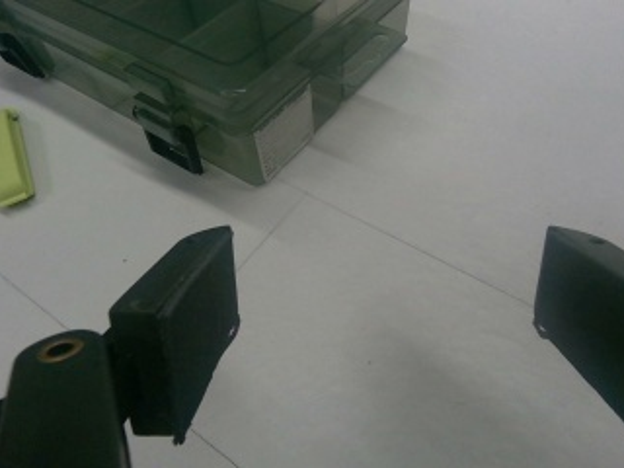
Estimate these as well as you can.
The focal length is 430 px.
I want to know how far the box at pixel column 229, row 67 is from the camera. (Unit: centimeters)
15 centimeters.
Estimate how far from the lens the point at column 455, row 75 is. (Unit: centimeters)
22 centimeters.
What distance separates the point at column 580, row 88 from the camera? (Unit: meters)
0.20 meters.
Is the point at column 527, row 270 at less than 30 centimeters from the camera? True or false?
True.
